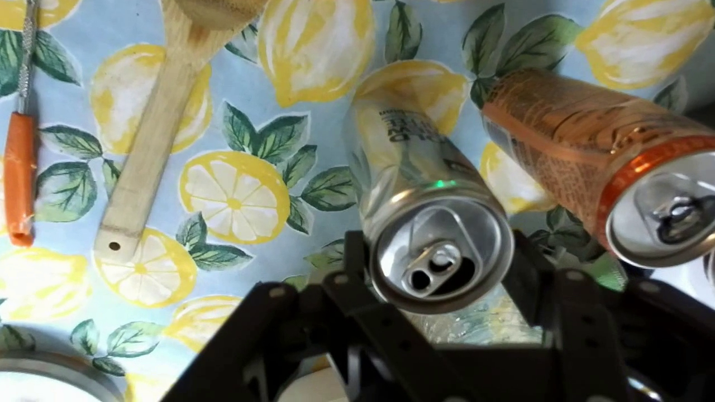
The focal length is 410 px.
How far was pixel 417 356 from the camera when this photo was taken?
0.083 meters

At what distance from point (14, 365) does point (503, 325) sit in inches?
16.50

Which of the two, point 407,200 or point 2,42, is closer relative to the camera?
point 407,200

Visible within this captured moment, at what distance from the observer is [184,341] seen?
36.1 cm

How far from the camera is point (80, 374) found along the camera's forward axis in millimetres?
354

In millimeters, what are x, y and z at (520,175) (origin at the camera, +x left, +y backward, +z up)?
(-121, -310, 22)

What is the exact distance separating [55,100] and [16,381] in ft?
0.794

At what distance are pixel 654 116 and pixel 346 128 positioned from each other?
0.162m

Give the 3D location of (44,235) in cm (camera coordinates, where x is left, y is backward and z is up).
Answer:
(23.2, -30.1, -2.3)

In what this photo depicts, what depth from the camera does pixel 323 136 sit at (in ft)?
0.924

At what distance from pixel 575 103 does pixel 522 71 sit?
0.072 metres

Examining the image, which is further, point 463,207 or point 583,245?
point 583,245

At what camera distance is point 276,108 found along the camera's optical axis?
270mm

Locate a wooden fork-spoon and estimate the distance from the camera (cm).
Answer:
(146, 151), 27.1 cm

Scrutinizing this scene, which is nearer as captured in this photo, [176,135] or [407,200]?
[407,200]

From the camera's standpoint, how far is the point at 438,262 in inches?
5.95

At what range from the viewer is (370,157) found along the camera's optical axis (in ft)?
0.638

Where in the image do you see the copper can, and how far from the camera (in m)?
(603, 134), 0.168 m

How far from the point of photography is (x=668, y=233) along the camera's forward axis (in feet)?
0.529
